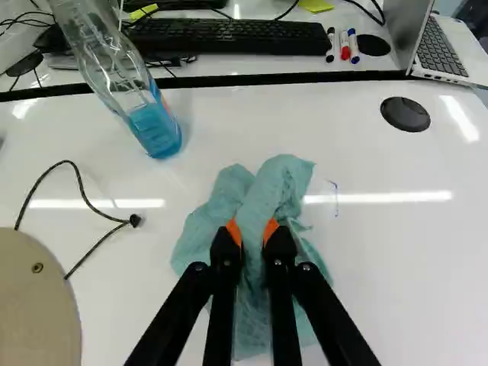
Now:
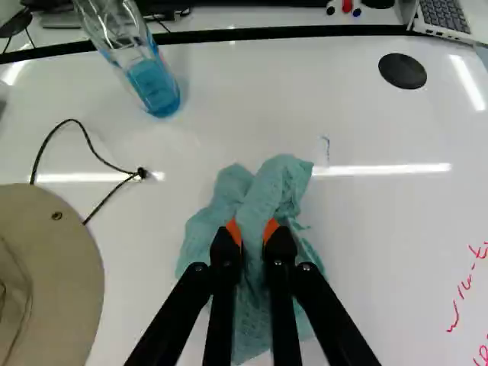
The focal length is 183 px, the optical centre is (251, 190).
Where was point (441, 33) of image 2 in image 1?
[440, 77]
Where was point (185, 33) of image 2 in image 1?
[190, 78]
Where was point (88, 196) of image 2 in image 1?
[75, 246]
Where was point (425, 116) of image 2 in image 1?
[433, 159]
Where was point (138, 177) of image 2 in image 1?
[130, 225]
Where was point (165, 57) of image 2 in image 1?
[168, 101]
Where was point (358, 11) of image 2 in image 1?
[357, 58]
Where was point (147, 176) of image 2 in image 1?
[140, 224]
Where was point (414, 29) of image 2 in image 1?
[413, 74]
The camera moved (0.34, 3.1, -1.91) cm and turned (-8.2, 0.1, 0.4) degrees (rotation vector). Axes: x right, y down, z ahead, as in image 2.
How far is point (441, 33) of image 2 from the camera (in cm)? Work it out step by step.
In image 1: (440, 77)
Lens distortion: too large to triangulate
Depth by eye ≈ 33.9 cm
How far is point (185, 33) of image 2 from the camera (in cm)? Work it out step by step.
In image 1: (190, 78)
Lens distortion: small
With the camera's turn undone = (190, 78) rotated by (8.2, -0.1, -0.4) degrees = (182, 39)
Parallax in y = 39 - 33 = 6 px, too small to triangulate
Depth by eye ≈ 35.6 cm
